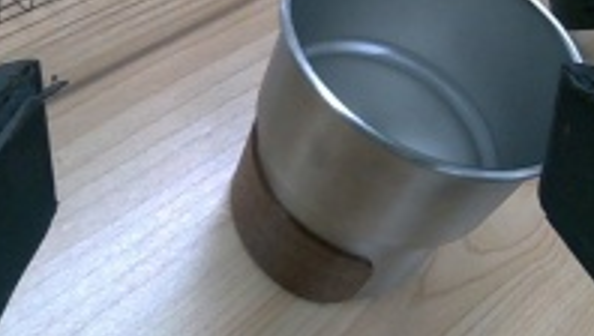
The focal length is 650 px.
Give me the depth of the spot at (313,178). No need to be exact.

156 mm

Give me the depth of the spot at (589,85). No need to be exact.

97 mm

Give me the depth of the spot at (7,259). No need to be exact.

88 mm

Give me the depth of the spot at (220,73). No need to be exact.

243 mm

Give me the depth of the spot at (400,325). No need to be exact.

207 mm

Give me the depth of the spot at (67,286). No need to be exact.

184 mm

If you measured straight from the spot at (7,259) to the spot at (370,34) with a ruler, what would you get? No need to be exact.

144 mm

